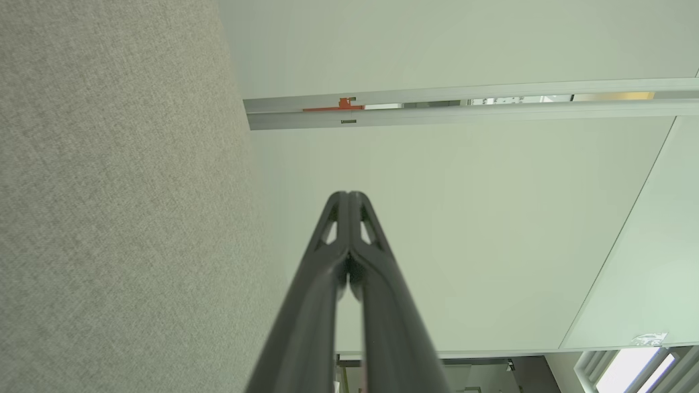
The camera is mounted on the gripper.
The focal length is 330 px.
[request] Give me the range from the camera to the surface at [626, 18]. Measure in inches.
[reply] 24.0
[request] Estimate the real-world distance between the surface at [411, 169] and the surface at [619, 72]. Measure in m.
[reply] 0.475
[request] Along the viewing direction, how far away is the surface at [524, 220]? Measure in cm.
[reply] 91.1
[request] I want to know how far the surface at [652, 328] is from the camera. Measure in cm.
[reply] 116.0
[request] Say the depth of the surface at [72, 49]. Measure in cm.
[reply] 15.7
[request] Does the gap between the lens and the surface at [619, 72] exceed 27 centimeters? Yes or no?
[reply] yes
